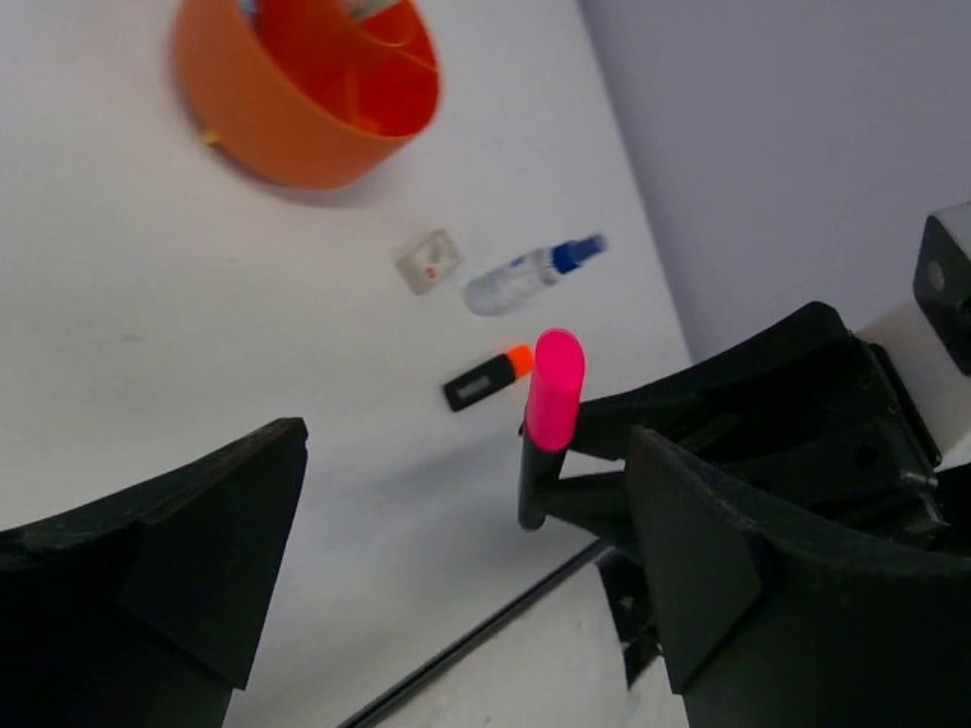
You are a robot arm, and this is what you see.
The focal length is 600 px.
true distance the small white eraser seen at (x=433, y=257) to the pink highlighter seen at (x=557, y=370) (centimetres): 29.4
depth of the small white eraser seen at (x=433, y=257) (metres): 0.464
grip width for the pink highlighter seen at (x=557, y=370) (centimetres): 1.6
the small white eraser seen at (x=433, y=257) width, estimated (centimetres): 3.2
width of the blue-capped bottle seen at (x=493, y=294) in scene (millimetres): 30
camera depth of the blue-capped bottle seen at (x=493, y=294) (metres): 0.486
